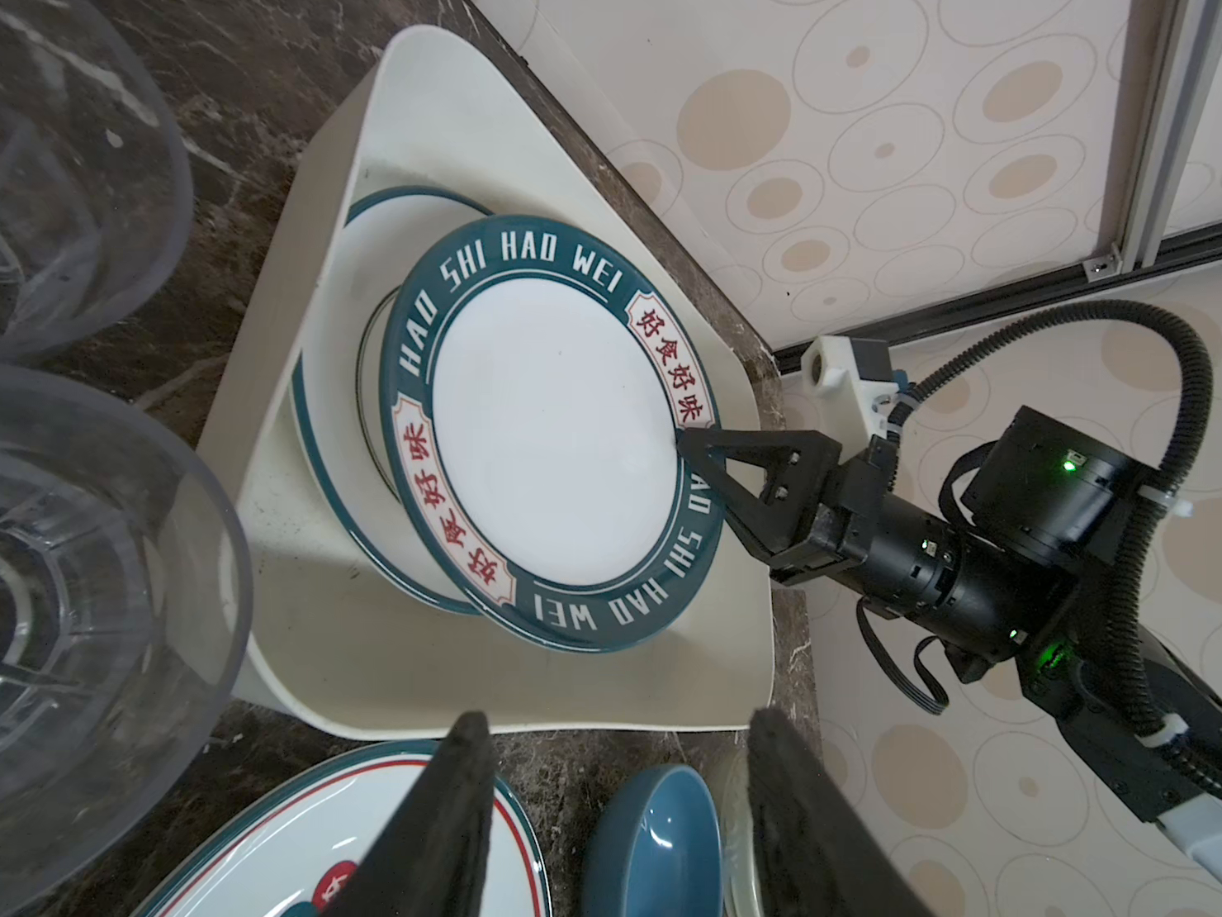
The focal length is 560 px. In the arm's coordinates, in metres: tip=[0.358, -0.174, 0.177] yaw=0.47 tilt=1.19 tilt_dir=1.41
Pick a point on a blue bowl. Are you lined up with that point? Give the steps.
Blue bowl: pixel (655, 878)
Where the gripper would land, going straight down: (314, 724)
Offset right in the image ≈ 0.270 m
Offset up in the image ≈ -0.102 m
Image right, in the arm's axes = (cos(yaw), sin(yaw)) = (cos(0.47), sin(0.47)) = (0.892, 0.453)
Image up, in the arm's axes = (-sin(yaw), cos(yaw)) = (-0.453, 0.892)
Move = offset right * image right + offset up * image up = 0.270 * (0.892, 0.453) + (-0.102) * (-0.453, 0.892) = (0.287, 0.031) m
Goal = tip + move = (0.358, -0.174) + (0.287, 0.031) = (0.645, -0.143) m
Length of the move = sqrt(0.287^2 + 0.031^2) = 0.289 m
Lined up (within 0.02 m)? 0.289 >= 0.02, so no
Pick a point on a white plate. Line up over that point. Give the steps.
White plate: pixel (396, 225)
Where the gripper would land, going straight down: (314, 724)
Offset right in the image ≈ 0.029 m
Offset up in the image ≈ 0.189 m
Image right, in the arm's axes = (cos(yaw), sin(yaw)) = (cos(0.47), sin(0.47)) = (0.892, 0.453)
Image up, in the arm's axes = (-sin(yaw), cos(yaw)) = (-0.453, 0.892)
Move = offset right * image right + offset up * image up = 0.029 * (0.892, 0.453) + 0.189 * (-0.453, 0.892) = (-0.060, 0.182) m
Goal = tip + move = (0.358, -0.174) + (-0.060, 0.182) = (0.298, 0.008) m
Length of the move = sqrt((-0.060)^2 + 0.182^2) = 0.192 m
Lined up to begin with (within 0.02 m)? 0.192 >= 0.02, so no
